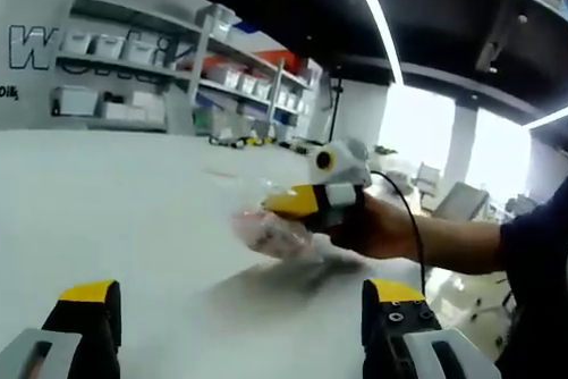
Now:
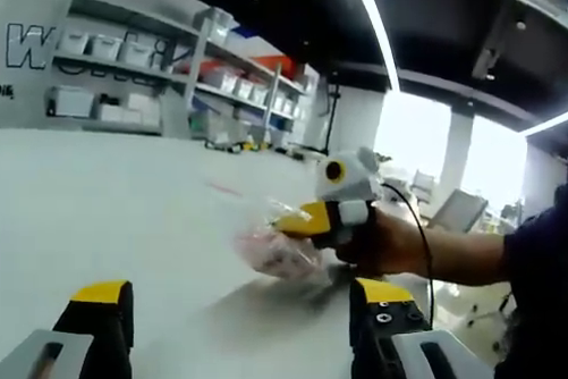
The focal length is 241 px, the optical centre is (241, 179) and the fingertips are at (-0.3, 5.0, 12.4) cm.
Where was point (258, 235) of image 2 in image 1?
[249, 212]
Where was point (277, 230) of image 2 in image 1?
[267, 209]
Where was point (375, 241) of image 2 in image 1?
[365, 224]
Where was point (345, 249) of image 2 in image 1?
[338, 233]
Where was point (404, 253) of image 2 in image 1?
[394, 237]
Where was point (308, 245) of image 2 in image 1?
[300, 228]
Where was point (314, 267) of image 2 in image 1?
[304, 245]
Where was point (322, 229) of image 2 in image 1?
[310, 210]
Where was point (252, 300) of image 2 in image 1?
[249, 285]
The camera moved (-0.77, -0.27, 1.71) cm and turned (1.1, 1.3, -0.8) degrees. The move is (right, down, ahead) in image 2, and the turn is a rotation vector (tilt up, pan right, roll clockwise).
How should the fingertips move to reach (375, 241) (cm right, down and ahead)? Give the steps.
In image 1: (365, 224)
Lens distortion: too large to triangulate
Depth by eye ~ 24.8 cm
Right of the camera ~ 16.0 cm
Down from the camera ~ 7.3 cm
Offset = (right, down, depth) - fingertips = (16.0, 7.3, 24.8) - (-0.3, 5.0, 12.4) = (16.3, 2.3, 12.4) cm
Between the fingers? no
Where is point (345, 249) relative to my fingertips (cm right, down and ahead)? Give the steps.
In image 1: (338, 233)
Lens distortion: too large to triangulate
Depth by eye ~ 26.2 cm
Right of the camera ~ 12.5 cm
Down from the camera ~ 8.3 cm
Offset = (right, down, depth) - fingertips = (12.5, 8.3, 26.2) - (-0.3, 5.0, 12.4) = (12.8, 3.3, 13.8) cm
Between the fingers? no
